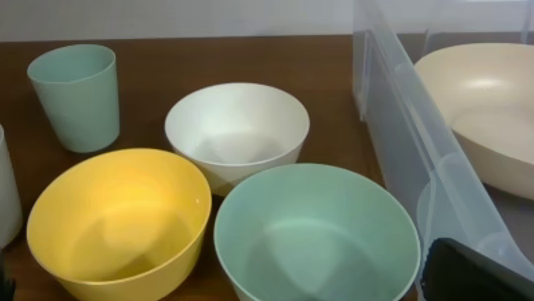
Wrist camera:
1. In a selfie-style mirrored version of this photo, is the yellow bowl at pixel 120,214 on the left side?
no
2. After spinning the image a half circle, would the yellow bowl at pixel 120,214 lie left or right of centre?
right
